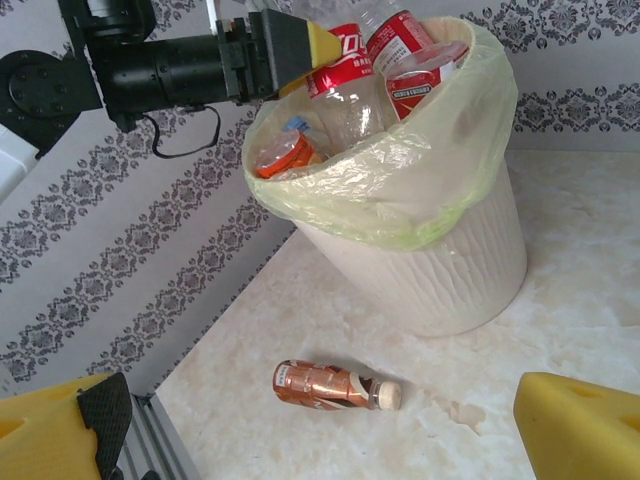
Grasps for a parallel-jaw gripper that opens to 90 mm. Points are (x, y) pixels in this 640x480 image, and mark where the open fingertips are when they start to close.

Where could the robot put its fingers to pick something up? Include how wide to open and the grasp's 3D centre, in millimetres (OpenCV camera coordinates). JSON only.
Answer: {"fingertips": [[329, 417], [344, 363]], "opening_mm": 71, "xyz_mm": [22, 184, 499]}

